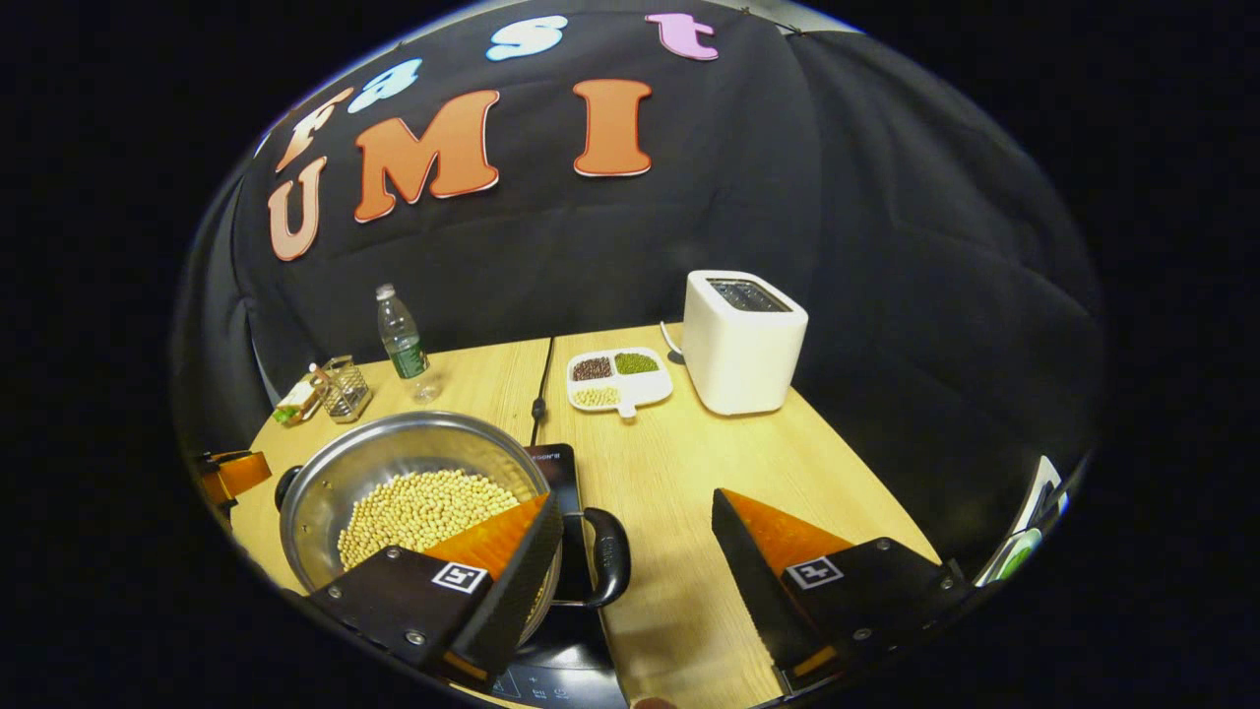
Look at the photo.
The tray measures 16 cm across.
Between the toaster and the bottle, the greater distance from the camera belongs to the bottle.
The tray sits 48 cm from the camera.
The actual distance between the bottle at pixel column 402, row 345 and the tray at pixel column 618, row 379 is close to 36 cm.
